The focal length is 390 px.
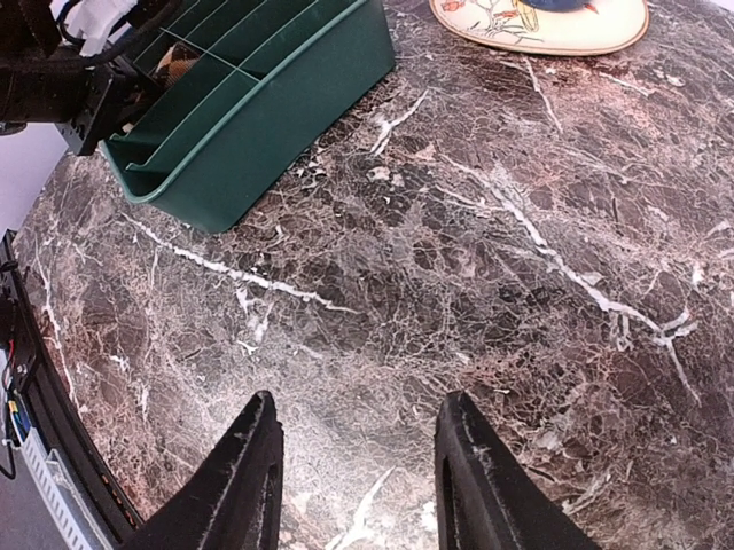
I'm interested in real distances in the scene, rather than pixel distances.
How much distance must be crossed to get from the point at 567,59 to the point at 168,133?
1.117ft

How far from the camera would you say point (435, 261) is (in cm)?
23.6

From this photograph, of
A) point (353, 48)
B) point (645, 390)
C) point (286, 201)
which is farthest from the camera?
point (286, 201)

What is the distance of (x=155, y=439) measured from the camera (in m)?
0.263

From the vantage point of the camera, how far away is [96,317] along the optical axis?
0.324 meters

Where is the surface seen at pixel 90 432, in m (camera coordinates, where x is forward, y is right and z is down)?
(0.288, -0.247, 0.146)

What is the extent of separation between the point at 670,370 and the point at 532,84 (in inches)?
8.67

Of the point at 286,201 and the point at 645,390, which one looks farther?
the point at 286,201

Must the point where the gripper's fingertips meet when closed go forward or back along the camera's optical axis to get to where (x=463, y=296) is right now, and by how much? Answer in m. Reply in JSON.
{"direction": "forward", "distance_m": 0.144}

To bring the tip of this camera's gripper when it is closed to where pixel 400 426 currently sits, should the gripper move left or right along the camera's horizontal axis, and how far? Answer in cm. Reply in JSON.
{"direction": "right", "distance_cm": 2.5}

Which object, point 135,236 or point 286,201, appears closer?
point 286,201

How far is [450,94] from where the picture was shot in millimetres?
271

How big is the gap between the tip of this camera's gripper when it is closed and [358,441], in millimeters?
153

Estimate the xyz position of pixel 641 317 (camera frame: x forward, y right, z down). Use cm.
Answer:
(18.5, 16.5, 2.4)

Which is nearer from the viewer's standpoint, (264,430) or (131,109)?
(264,430)

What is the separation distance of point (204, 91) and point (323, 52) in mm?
131

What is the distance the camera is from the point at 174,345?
0.923 feet

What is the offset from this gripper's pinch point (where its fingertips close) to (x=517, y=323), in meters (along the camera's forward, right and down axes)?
(0.129, 0.091, -0.003)

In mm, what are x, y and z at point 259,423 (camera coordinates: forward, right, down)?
(65, -17, 26)

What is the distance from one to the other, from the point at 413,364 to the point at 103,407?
27.6cm

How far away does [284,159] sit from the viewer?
0.924ft

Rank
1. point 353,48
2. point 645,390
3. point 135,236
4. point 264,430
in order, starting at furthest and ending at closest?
1. point 135,236
2. point 353,48
3. point 645,390
4. point 264,430

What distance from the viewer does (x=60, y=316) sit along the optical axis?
1.145 feet

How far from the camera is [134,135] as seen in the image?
0.287 meters

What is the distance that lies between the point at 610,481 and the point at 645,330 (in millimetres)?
88

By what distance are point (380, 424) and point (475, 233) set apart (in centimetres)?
12.8

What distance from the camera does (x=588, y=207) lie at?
0.701 feet
